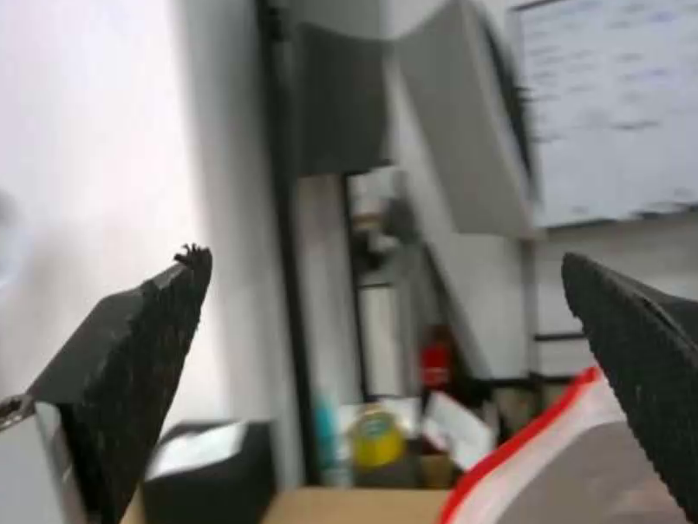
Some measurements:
Which of the two, the spot at (673,93) or the spot at (523,332), is further from the camera?
A. the spot at (523,332)
B. the spot at (673,93)
A.
Which of the two, the spot at (625,239) or the spot at (487,219), is further from the camera?
A. the spot at (625,239)
B. the spot at (487,219)
A.
Which of the two, the spot at (513,314) or the spot at (551,186), is further from the camera?
A. the spot at (513,314)
B. the spot at (551,186)
A.
What's the range from the camera to the spot at (435,356)?
A. 1.61 metres
B. 4.58 metres
C. 2.71 metres
D. 0.95 metres
C.
How long would a straight line from the spot at (625,239) to the spot at (435,356) be?
A. 4.41 metres
B. 1.25 metres
C. 0.66 metres
D. 2.35 metres
B.
